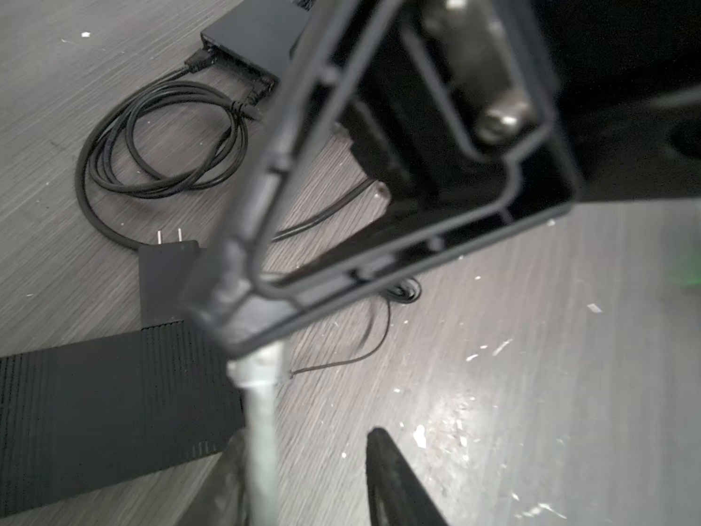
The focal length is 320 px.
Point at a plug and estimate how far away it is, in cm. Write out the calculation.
Location: (163, 261)
Edge pixels: (169, 242), (172, 321)
Apparent span = √((172 - 169)² + (321 - 242)²) = 79 px
Real span ≈ 4.8 cm
Depth = focal length × real span / apparent span = 320 × 4.8 / 79 = 19.4 cm
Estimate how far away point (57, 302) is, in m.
0.20
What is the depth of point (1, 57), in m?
0.27
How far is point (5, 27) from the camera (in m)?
0.29
